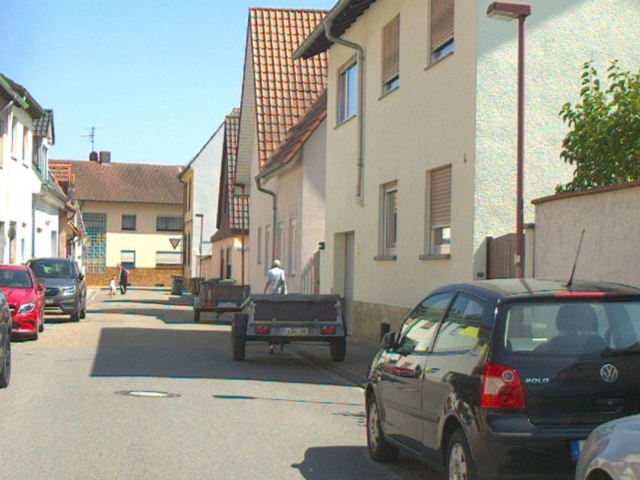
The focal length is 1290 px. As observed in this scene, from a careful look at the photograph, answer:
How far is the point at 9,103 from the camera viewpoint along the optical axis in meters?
39.5

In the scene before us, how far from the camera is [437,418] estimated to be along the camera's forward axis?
900 centimetres

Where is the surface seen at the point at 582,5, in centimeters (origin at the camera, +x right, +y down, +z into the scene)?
(352, -301, 1801)

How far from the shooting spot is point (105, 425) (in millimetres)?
12002

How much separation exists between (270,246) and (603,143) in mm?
28344

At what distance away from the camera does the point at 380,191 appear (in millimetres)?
24055

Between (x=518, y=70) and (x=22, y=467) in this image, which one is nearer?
(x=22, y=467)

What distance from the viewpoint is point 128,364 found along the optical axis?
744 inches

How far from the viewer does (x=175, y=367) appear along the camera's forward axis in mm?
19005

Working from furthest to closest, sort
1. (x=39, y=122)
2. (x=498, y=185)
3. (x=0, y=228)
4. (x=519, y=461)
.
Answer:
(x=39, y=122), (x=0, y=228), (x=498, y=185), (x=519, y=461)

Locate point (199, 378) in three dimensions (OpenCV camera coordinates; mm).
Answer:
(-1638, 1787, 17482)

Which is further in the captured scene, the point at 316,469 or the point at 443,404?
the point at 316,469

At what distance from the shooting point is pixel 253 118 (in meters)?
45.4

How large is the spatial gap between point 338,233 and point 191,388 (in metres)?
13.2

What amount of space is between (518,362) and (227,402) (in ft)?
22.4

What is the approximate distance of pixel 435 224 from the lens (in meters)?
20.5

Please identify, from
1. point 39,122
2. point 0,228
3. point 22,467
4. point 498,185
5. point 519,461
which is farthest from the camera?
point 39,122

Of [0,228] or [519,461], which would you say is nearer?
[519,461]

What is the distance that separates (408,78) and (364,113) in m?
3.79

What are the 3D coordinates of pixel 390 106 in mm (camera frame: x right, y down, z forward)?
(1221, -2255, 23306)

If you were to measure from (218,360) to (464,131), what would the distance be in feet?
17.1

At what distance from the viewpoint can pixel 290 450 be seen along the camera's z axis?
35.6 ft

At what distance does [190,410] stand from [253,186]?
3287cm
